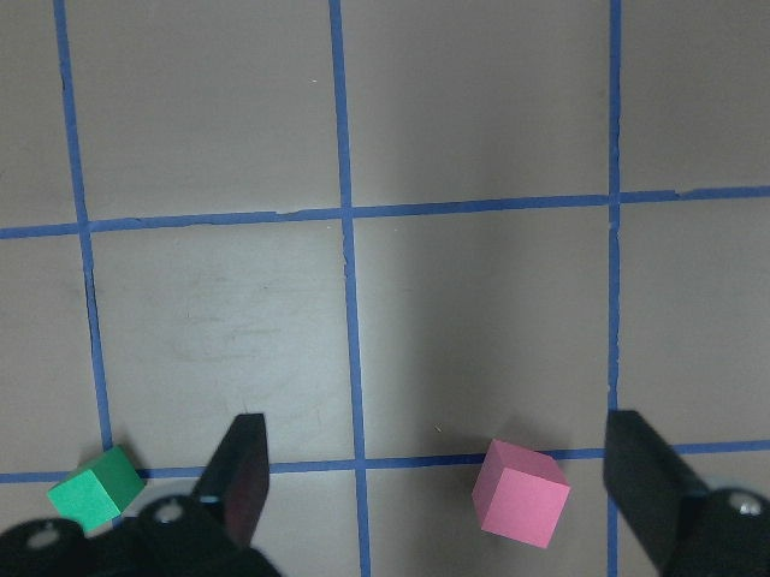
Measured point to point, the pink cube at (522, 489) and the green cube at (98, 492) are 36.8 centimetres apart.
Edge to edge, the pink cube at (522, 489) spans 7.8 centimetres.
